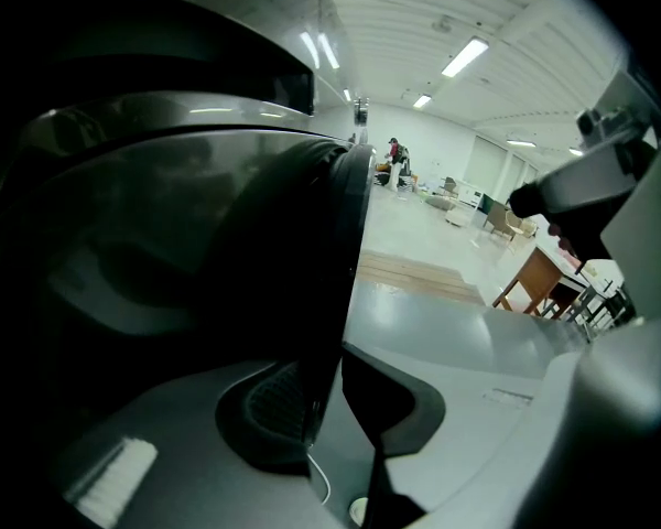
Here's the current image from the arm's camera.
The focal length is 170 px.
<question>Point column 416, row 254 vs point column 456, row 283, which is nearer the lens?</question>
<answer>point column 456, row 283</answer>
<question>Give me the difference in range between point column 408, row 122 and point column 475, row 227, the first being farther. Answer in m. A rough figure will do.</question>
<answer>0.8</answer>
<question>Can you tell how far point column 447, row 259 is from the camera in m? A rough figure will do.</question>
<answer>1.7</answer>
